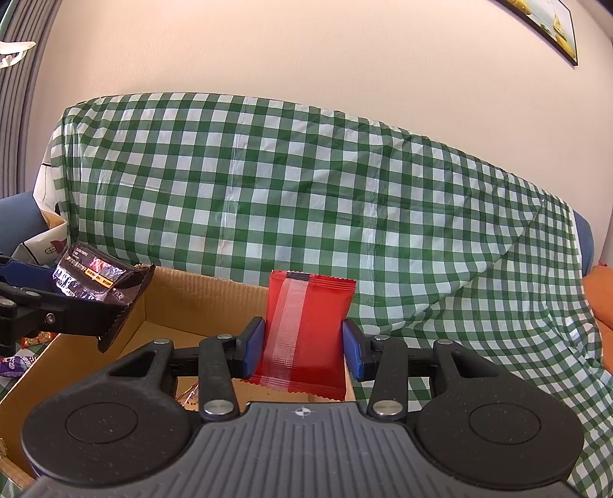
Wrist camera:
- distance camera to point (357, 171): 61.0 cm
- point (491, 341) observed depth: 57.1 cm
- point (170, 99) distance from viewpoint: 55.7 cm
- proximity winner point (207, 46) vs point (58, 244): point (58, 244)
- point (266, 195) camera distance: 59.1 cm
